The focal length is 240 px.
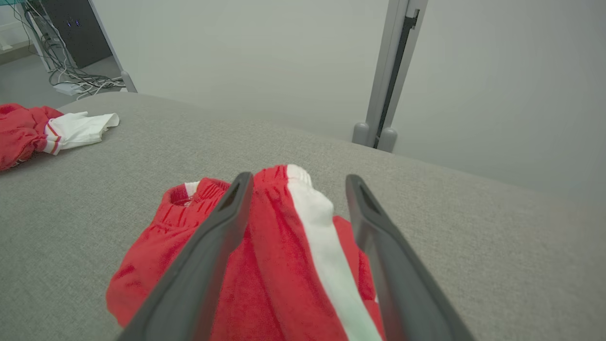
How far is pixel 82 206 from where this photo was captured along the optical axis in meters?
0.252

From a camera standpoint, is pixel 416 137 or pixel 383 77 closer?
pixel 383 77

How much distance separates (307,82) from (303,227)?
0.566m

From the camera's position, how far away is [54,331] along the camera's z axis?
169 mm

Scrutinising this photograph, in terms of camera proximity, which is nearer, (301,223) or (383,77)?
(301,223)

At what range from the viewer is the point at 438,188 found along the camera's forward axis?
28.4cm

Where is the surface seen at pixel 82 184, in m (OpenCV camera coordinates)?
(-0.268, 0.017, 0.277)

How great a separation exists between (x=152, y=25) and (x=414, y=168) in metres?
0.856

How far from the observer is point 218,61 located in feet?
2.244

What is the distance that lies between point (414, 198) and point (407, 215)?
0.100 ft

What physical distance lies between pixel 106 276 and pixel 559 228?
0.448m

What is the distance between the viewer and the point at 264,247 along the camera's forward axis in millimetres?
98

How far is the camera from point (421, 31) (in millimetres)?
439

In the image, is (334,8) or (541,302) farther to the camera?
(334,8)

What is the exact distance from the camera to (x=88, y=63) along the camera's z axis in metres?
1.592

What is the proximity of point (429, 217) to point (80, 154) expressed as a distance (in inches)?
18.13

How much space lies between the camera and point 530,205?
26.9 centimetres

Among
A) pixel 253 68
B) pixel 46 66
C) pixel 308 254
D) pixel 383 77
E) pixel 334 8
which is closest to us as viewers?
pixel 308 254

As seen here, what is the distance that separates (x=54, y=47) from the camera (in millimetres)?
1466

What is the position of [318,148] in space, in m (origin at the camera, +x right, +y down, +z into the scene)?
(0.023, -0.032, 0.343)

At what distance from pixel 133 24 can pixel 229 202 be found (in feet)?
3.175

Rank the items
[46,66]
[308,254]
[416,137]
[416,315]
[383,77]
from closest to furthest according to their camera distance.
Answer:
1. [416,315]
2. [308,254]
3. [383,77]
4. [416,137]
5. [46,66]

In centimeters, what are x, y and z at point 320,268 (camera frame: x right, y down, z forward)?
(0.7, 3.9, 9.5)
